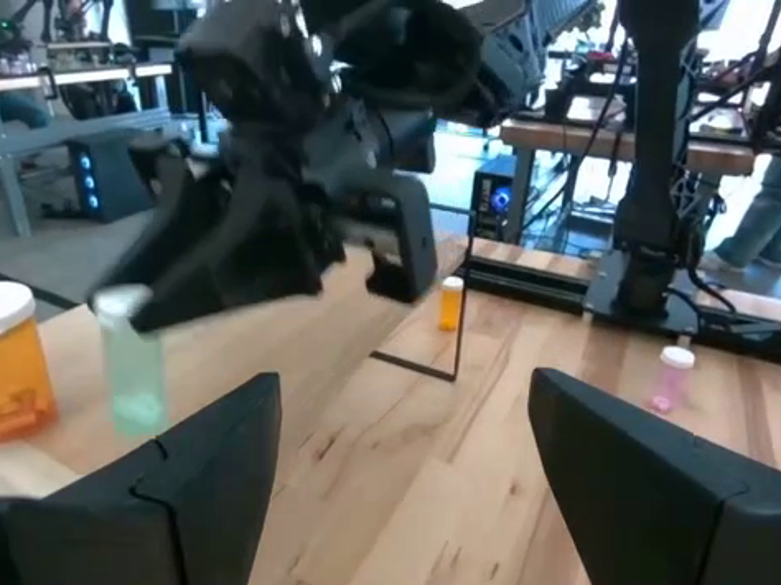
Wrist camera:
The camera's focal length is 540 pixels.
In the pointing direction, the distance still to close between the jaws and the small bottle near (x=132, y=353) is 4.2 in.
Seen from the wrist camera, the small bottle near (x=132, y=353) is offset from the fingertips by 4.1 in left.
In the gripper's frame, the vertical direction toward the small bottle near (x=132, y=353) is down.
